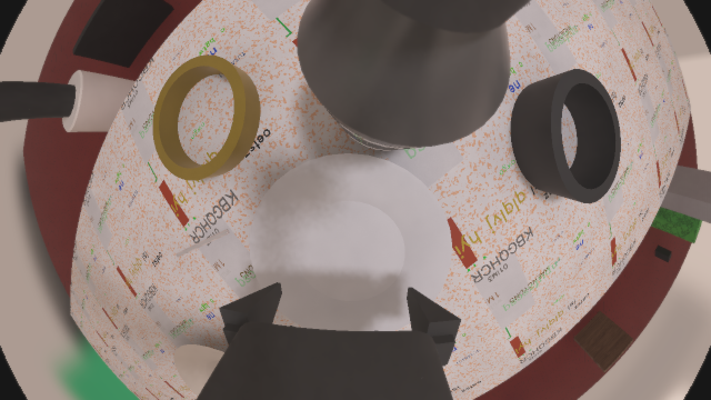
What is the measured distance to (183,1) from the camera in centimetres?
81.3

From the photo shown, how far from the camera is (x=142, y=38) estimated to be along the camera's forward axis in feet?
2.642

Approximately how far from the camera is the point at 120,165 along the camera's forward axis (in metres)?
0.169

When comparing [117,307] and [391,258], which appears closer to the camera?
[391,258]

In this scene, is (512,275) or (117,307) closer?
(512,275)

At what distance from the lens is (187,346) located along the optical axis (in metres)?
0.185

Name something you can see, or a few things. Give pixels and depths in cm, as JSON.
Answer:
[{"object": "bottle", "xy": [407, 67], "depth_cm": 4.0}, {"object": "plate", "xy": [350, 242], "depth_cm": 17.0}]

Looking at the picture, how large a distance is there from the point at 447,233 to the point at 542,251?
0.116 metres

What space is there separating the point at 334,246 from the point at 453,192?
9.5cm

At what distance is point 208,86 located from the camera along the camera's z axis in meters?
0.154

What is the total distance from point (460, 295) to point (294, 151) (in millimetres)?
177

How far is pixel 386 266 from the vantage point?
17.3 cm

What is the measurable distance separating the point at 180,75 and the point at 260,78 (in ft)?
0.217

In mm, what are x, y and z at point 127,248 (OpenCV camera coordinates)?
(-274, 58, 189)

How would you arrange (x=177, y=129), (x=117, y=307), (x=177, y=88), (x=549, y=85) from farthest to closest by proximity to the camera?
(x=117, y=307), (x=177, y=129), (x=177, y=88), (x=549, y=85)

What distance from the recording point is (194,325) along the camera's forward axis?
7.97 inches

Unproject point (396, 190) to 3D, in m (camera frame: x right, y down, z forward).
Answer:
(0.026, -0.006, 0.153)

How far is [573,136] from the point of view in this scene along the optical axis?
5.87 inches
